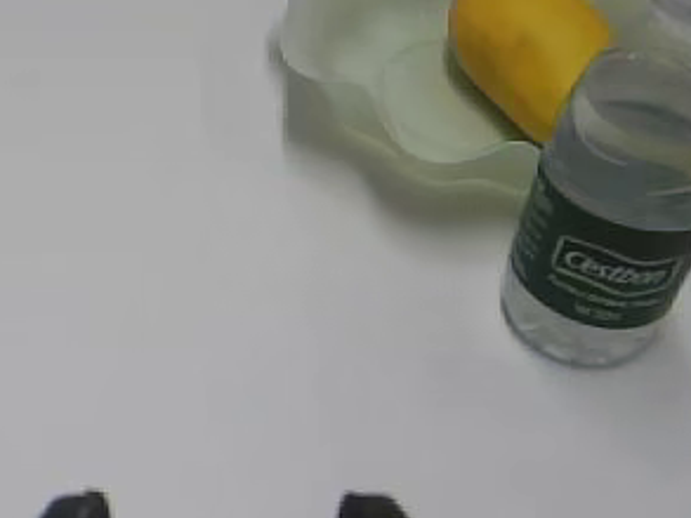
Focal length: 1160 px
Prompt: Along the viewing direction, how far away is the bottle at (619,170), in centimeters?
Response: 40.3

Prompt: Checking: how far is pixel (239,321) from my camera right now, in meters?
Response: 0.459

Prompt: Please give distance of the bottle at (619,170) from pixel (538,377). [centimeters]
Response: 9.6

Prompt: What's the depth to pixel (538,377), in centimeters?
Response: 46.1

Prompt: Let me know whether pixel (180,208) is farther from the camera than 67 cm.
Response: no

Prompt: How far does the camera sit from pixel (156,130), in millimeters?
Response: 530

